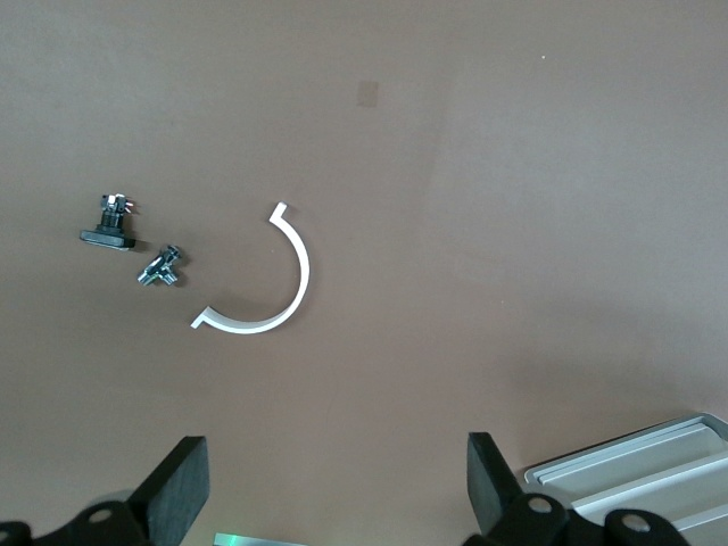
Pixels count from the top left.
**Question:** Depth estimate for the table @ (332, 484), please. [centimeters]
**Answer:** Depth: 63.5cm.

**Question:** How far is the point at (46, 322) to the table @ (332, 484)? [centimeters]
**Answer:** The distance is about 44.4cm.

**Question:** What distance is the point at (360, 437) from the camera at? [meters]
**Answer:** That's 0.621m.

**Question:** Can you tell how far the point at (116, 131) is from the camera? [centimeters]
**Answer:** The point at (116, 131) sits about 52.1cm away.

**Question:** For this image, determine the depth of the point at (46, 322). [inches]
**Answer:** Around 22.3in.

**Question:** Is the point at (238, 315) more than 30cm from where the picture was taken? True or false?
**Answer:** True.

